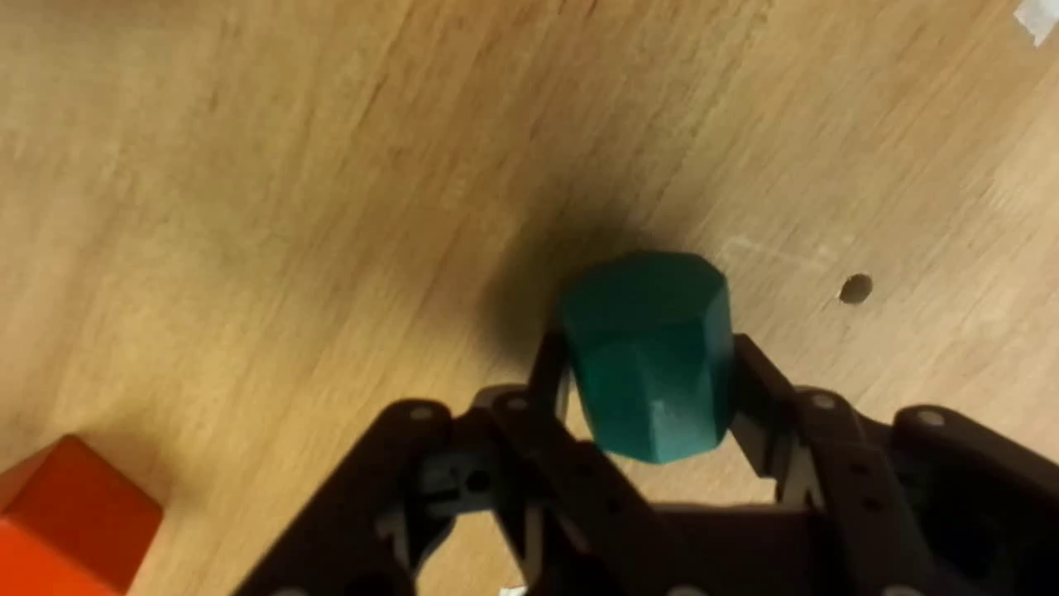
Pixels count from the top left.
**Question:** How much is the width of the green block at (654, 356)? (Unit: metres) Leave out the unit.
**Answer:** 0.038

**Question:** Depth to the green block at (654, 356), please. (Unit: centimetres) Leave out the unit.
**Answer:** 13.3

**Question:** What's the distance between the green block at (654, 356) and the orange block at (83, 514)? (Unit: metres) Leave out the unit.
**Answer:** 0.136

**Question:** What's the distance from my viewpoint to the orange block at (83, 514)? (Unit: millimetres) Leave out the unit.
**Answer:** 141

